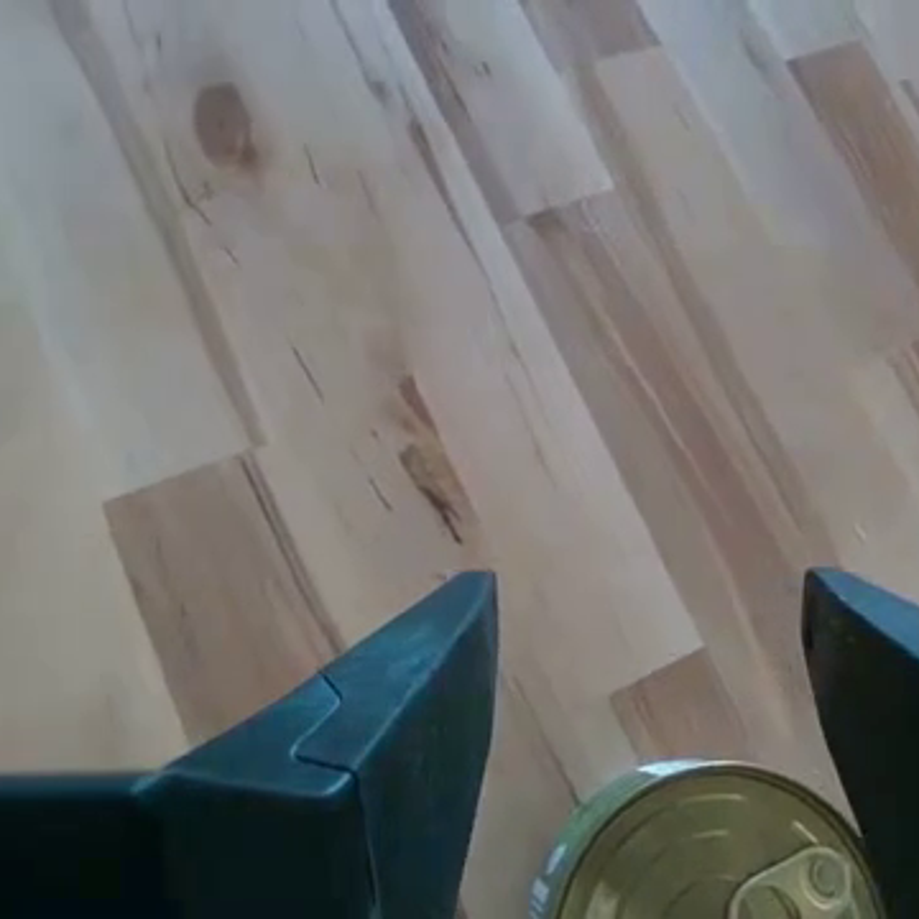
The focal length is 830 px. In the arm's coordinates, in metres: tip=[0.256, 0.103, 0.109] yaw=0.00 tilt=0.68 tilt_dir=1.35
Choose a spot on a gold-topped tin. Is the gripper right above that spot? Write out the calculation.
Gold-topped tin: pixel (718, 856)
Where the gripper would land: (542, 661)
Offset right in the image ~ 0.037 m
Offset up in the image ~ -0.045 m
Image right, in the arm's axes = (cos(yaw), sin(yaw)) = (cos(0.00), sin(0.00)) = (1.000, 0.000)
Image up, in the arm's axes = (-sin(yaw), cos(yaw)) = (0.000, 1.000)
Move = offset right * image right + offset up * image up = 0.037 * (1.000, 0.000) + (-0.045) * (0.000, 1.000) = (0.037, -0.045) m
Target = tip + move = (0.256, 0.103) + (0.037, -0.045) = (0.293, 0.058) m
Length of the move = sqrt(0.037**2 + (-0.045)**2) = 0.058 m
Lined up (within 0.02 m)? 0.058 >= 0.02, so no
